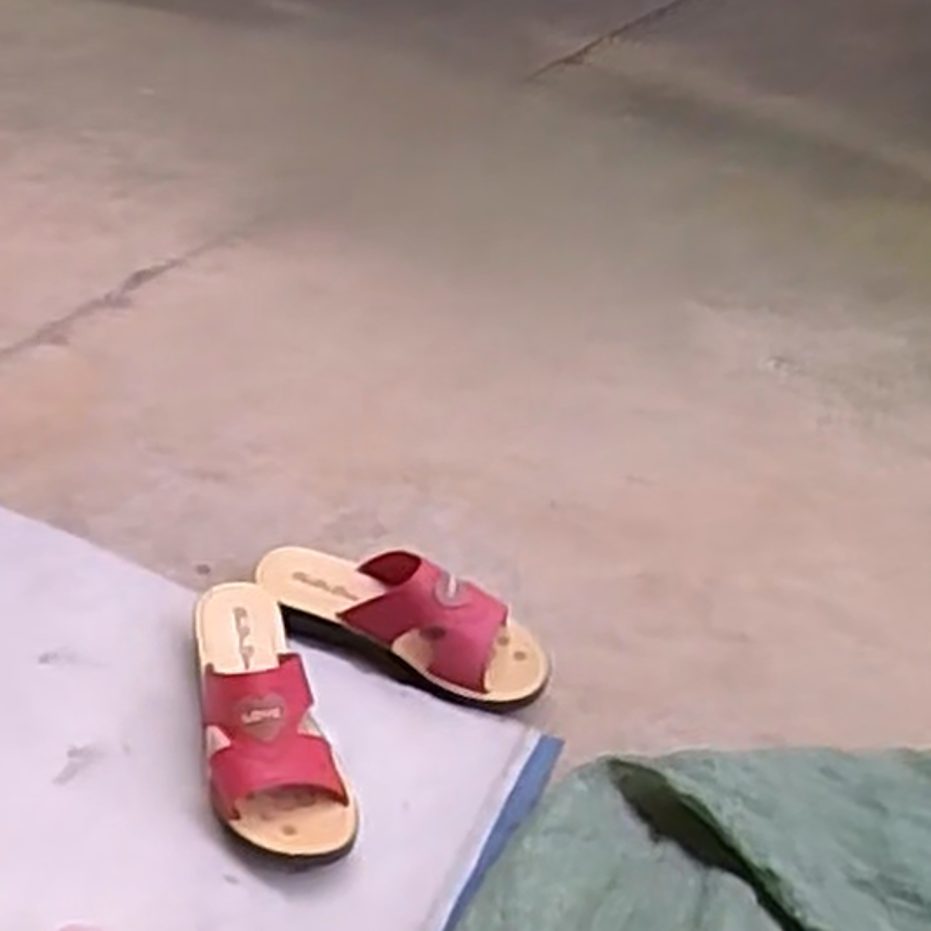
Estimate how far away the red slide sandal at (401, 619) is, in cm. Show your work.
Opposite edges: (264, 555), (548, 679)
Real span ~ 23.5 cm
Span in the image = sqrt((548 - 264)**2 + (679 - 555)**2) = 310 px
Focal length ~ 1310 px
Distance from the camera = focal length * real span / span in the image = 1310 * 23.5 / 310 = 99.3 cm
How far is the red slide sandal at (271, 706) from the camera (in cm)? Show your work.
Opposite edges: (210, 587), (314, 862)
Real span ~ 20.6 cm
Span in the image = sqrt((314 - 210)**2 + (862 - 587)**2) = 294 px
Distance from the camera = focal length * real span / span in the image = 1310 * 20.6 / 294 = 91.8 cm
